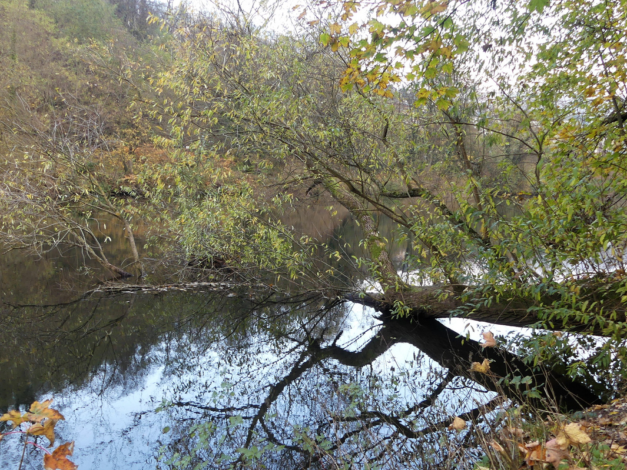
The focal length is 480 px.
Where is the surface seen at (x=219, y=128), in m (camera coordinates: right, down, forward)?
(-1.78, -2.00, 9.09)

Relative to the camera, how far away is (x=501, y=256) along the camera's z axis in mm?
5857

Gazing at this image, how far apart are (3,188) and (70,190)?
4.59 feet

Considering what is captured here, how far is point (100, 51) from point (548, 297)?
10484 mm

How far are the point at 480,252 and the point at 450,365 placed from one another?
2434 mm

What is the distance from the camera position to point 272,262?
35.5 feet

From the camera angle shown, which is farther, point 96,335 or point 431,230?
point 96,335

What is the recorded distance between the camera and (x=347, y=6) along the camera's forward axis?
4.27 meters

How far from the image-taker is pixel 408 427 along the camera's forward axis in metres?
5.10

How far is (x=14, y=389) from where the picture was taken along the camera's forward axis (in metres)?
6.31

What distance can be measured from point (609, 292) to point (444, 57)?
2920 mm

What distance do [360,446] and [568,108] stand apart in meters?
4.38

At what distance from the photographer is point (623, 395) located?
5027 millimetres

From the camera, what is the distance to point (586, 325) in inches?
211

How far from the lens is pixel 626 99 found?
507 cm

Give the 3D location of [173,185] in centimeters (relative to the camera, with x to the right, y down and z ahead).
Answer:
(-360, -128, 1224)

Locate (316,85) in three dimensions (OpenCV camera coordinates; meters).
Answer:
(0.03, -2.46, 8.10)

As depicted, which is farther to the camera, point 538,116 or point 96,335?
point 96,335

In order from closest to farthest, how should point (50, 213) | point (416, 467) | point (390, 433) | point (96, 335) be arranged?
point (416, 467) → point (390, 433) → point (96, 335) → point (50, 213)

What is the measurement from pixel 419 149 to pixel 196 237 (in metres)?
4.93

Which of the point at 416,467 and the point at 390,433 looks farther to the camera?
the point at 390,433

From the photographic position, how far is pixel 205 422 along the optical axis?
18.0ft

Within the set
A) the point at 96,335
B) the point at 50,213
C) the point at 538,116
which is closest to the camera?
the point at 538,116
